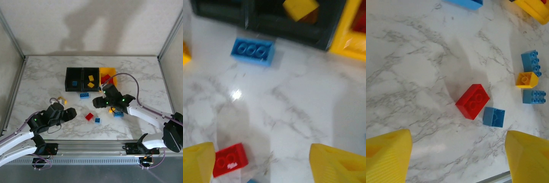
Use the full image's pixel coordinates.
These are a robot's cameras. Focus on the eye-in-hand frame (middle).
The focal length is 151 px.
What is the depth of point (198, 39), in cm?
29.4
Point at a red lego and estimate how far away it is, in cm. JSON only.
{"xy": [229, 160], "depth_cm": 20.6}
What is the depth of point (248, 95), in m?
0.239
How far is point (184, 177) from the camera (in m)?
0.060
